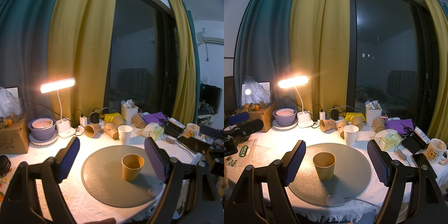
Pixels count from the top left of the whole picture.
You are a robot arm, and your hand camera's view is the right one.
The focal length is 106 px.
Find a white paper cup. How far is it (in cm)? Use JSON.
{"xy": [350, 134], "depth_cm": 45.4}
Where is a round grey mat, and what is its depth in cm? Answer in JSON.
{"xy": [353, 159], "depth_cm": 38.6}
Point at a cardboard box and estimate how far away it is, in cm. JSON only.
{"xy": [264, 115], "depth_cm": 50.3}
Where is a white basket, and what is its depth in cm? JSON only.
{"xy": [373, 113], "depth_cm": 63.6}
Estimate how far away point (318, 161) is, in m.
0.307
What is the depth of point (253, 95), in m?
0.512
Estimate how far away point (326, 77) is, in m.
0.622
